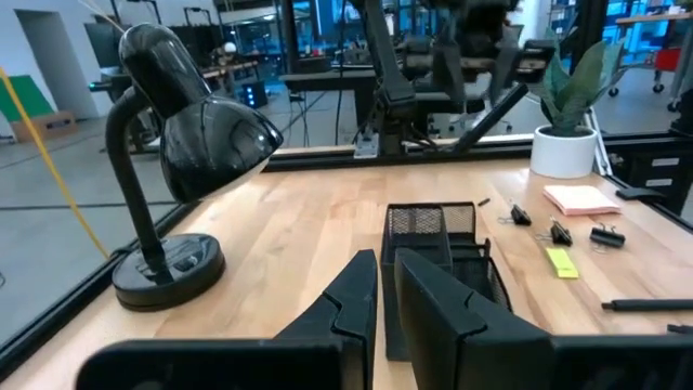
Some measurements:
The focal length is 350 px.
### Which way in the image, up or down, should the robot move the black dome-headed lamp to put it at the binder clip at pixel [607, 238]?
down

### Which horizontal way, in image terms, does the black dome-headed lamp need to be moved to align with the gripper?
right

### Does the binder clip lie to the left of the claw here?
No

